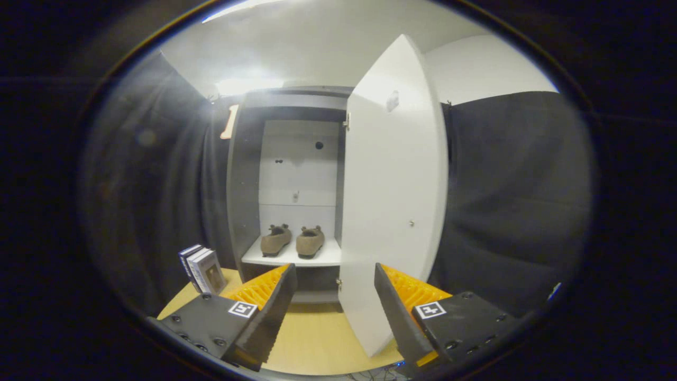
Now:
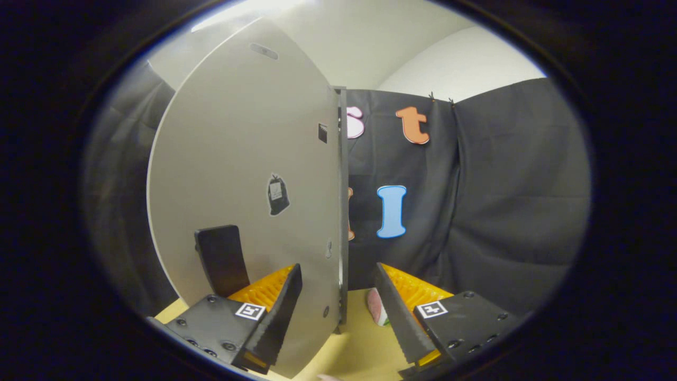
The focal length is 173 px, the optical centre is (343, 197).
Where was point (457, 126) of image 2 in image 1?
[452, 128]
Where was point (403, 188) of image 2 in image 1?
hidden
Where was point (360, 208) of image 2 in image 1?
hidden
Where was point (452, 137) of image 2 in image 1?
[446, 138]
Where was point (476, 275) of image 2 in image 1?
[461, 264]
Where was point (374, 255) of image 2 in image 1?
hidden
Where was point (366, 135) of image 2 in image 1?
hidden
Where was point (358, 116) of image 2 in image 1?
hidden
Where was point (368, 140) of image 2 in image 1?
hidden
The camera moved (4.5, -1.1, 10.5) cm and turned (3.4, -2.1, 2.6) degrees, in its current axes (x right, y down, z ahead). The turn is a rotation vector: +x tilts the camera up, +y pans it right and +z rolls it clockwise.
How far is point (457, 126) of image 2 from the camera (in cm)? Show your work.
In image 1: (452, 128)
Lens distortion: too large to triangulate
Depth ~ 78.2 cm
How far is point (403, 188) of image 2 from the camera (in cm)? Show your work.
In image 1: hidden, so can't triangulate
Depth ~ 79.3 cm
